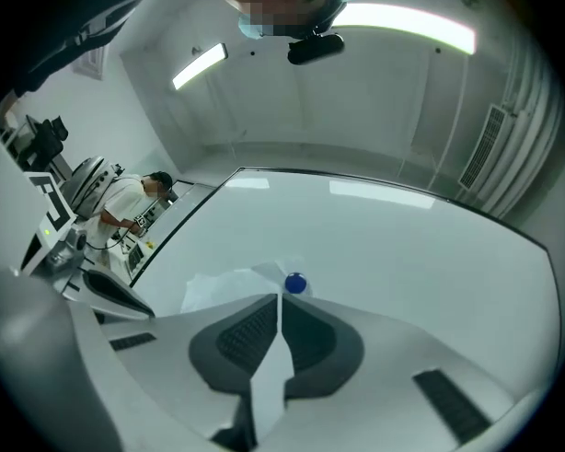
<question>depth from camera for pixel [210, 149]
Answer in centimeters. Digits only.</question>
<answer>240.1</answer>
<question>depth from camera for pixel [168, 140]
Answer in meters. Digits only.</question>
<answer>1.545</answer>
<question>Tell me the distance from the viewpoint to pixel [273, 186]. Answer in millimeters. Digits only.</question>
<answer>325</answer>
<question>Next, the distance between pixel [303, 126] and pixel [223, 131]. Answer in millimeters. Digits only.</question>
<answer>1448</answer>
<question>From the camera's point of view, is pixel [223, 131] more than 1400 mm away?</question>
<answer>yes</answer>
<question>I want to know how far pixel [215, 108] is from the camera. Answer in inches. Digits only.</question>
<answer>65.2</answer>
